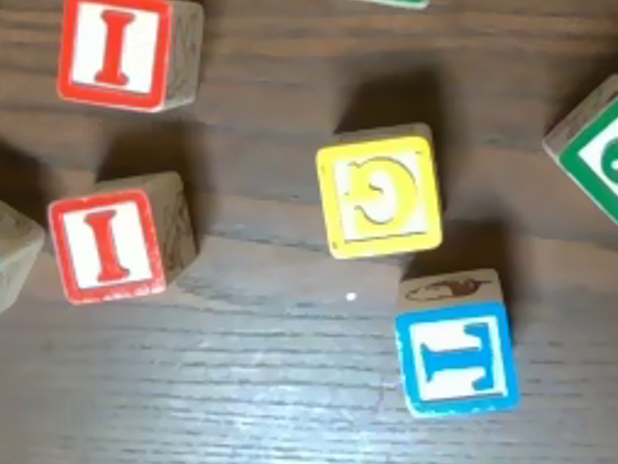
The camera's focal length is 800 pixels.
1. Width across the yellow-faced cube at (374, 164), please. [cm]
about 3.0 centimetres
